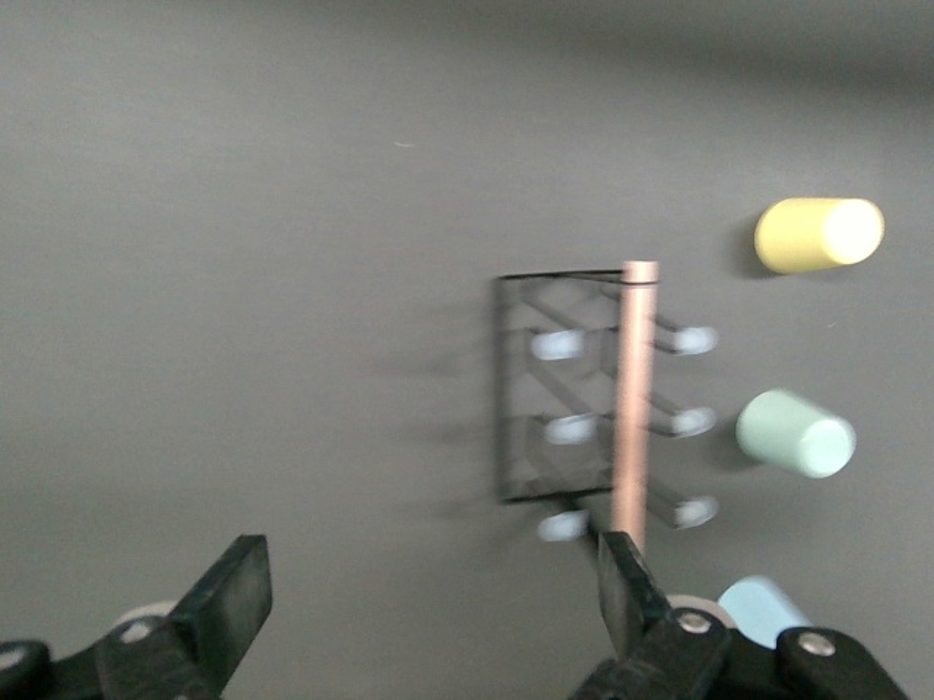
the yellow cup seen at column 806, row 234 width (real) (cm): 6.5
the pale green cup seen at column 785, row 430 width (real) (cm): 6.8
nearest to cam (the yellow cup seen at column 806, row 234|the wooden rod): wooden rod
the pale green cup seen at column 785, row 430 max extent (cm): 11.5
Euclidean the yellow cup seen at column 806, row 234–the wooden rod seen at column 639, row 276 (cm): 24.9
